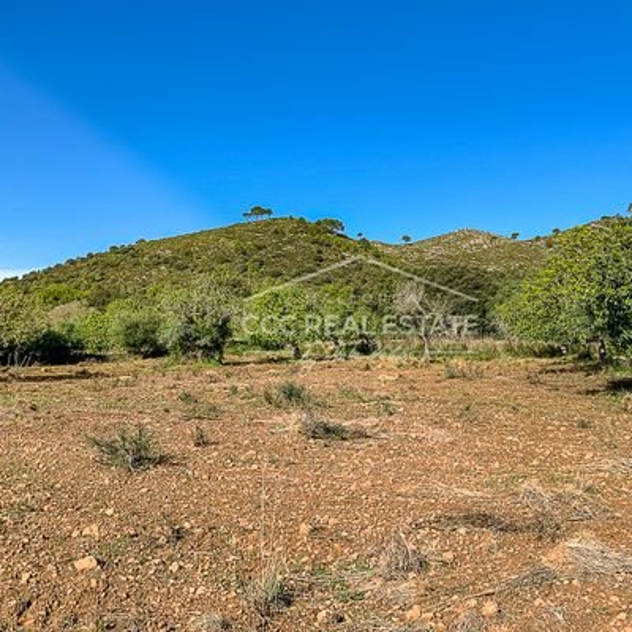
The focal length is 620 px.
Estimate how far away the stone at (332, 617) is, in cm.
479.3
